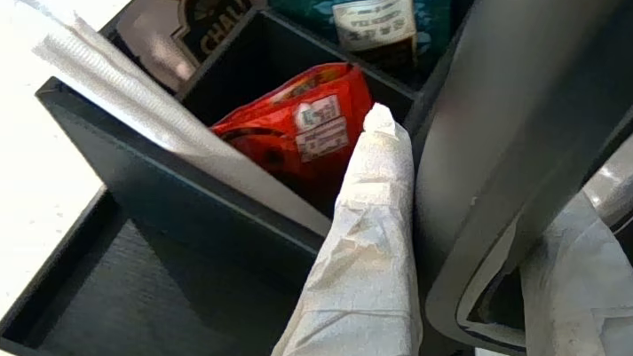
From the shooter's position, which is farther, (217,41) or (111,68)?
(217,41)

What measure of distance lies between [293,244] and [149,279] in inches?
3.43

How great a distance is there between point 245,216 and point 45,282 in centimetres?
10.5

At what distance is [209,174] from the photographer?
0.195m

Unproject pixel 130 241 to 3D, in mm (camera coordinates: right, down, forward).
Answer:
(-78, 28, 261)

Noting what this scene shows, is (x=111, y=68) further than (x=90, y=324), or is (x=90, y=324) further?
(x=90, y=324)

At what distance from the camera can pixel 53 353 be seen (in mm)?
238

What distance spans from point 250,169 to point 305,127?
4.1 cm

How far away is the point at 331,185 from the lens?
0.835 ft

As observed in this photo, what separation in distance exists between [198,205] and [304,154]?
53 mm

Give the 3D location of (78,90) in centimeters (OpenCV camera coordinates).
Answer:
(-6.8, -2.6, 18.2)

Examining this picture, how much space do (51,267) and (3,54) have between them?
14.4cm

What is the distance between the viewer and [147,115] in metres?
0.185

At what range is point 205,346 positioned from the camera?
23.1 centimetres

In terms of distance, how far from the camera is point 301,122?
227 millimetres

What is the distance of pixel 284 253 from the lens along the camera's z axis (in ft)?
0.665

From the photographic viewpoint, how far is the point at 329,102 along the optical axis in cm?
22.4

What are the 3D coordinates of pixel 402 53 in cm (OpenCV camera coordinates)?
(4.0, -5.6, 25.7)

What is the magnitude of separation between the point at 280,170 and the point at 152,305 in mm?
75

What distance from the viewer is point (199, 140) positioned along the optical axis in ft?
0.628

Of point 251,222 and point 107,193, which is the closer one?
point 251,222
